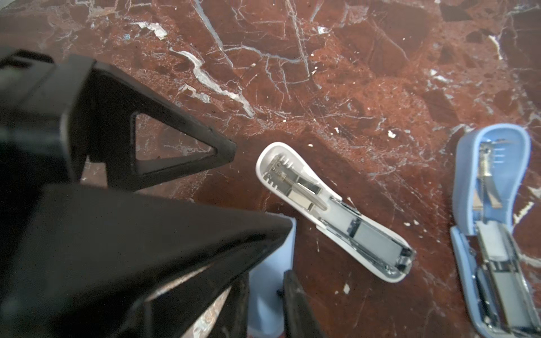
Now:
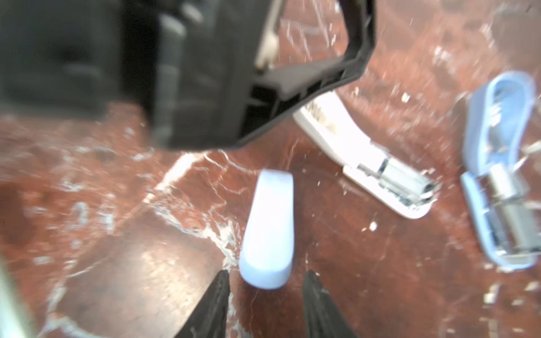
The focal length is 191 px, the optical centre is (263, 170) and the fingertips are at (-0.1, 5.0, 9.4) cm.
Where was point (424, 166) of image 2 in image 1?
[408, 217]
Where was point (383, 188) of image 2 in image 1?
[356, 251]
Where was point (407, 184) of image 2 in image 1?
[378, 251]
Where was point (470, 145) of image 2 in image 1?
[458, 199]
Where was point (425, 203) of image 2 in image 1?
[400, 270]
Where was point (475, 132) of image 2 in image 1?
[463, 185]
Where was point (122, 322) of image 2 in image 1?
out of view
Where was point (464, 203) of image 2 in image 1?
[453, 261]
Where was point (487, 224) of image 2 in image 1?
[475, 291]
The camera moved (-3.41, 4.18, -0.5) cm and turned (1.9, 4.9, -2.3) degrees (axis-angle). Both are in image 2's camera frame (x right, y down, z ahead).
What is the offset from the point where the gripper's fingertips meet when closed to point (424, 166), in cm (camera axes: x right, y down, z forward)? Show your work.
In image 1: (408, 217)
Lens distortion: small
Corrected for the turn = (408, 217) rotated by (-1.9, -4.9, 2.3) degrees = (383, 226)
Parallax in y = 226 − 166 = 60 px
Pixels from centre = 226 − 170 = 56 px
Depth = (focal length × move down − pixels from centre × move ahead) / parallax = (191 × 4.18 − 56 × (-0.5)) / 60 = (798.38 − (-28)) / 60 = 826.38 / 60 = 13.8 cm
Right of the camera = (x − centre x) × depth / focal length = (424 − 263) × 13.8 / 191 = 11.6 cm
Down from the camera = (y − centre y) × depth / focal length = (166 − 170) × 13.8 / 191 = -0.3 cm
From the fingertips = (right, down, depth) − fingertips = (11.6, -0.3, 13.8) − (-0.1, 5.0, 9.4) = (11.7, -5.3, 4.4) cm
Between the fingers? no
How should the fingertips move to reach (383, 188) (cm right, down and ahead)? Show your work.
In image 1: (356, 251)
Lens distortion: small
Corrected for the turn = (356, 251) rotated by (-1.9, -4.9, 2.3) degrees = (334, 259)
Parallax in y = 259 − 188 = 71 px
Pixels from centre = 259 − 170 = 89 px
Depth = (focal length × move down − pixels from centre × move ahead) / parallax = (191 × 4.18 − 89 × (-0.5)) / 71 = (798.38 − (-44.5)) / 71 = 842.88 / 71 = 11.9 cm
Right of the camera = (x − centre x) × depth / focal length = (383 − 263) × 11.9 / 191 = 7.5 cm
Down from the camera = (y − centre y) × depth / focal length = (188 − 170) × 11.9 / 191 = 1.1 cm
From the fingertips = (right, down, depth) − fingertips = (7.5, 1.1, 11.9) − (-0.1, 5.0, 9.4) = (7.6, -3.9, 2.5) cm
Between the fingers? no
